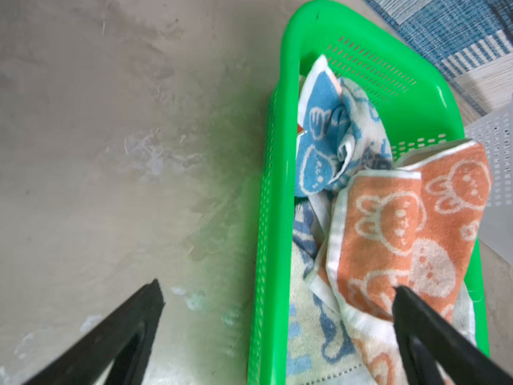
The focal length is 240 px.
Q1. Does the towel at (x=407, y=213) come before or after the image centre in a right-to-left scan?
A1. before

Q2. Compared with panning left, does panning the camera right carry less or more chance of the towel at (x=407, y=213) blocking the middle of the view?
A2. more

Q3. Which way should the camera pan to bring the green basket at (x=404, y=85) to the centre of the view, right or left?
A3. right

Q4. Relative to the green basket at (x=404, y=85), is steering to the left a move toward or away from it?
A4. away from

